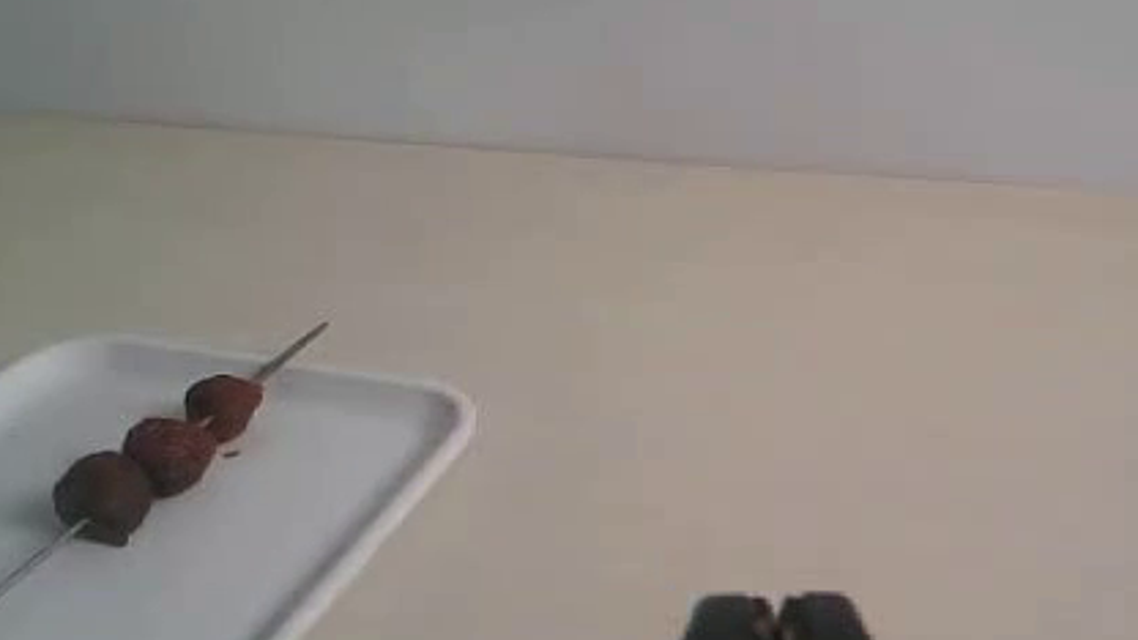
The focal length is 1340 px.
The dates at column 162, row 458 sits 0.457 metres from the camera.
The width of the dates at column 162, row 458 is 0.024 metres.
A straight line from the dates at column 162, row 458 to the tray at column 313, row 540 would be 0.062 metres long.
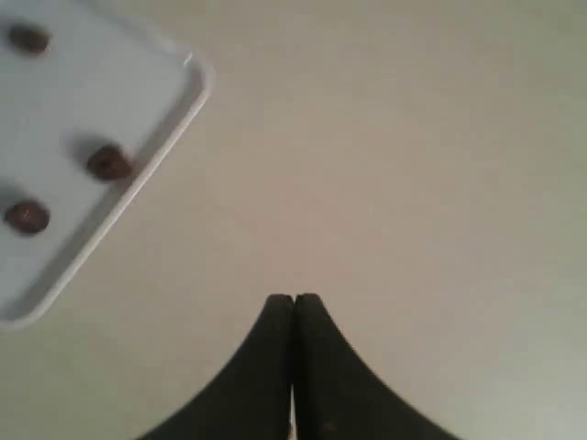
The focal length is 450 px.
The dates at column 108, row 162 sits 0.324 metres from the camera.
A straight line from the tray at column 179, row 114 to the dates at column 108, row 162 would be 0.066 metres long.
